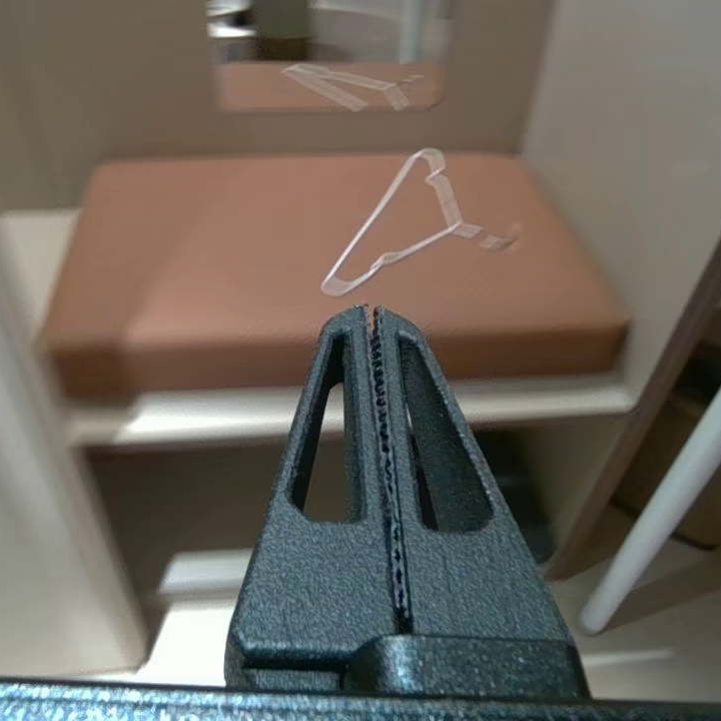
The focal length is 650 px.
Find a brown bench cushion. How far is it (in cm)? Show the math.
Location: (224, 260)
Edge pixels: (54, 285), (588, 254)
Apparent span = √((588 − 54)² + (285 − 254)²) = 535 px
Physical span ≈ 66.6 cm
Distance from the camera = focal length × physical span / apparent span = 650 × 66.6 / 535 = 80.9 cm
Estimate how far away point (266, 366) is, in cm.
73.9
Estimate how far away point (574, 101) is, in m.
0.851
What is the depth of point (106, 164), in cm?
97.1
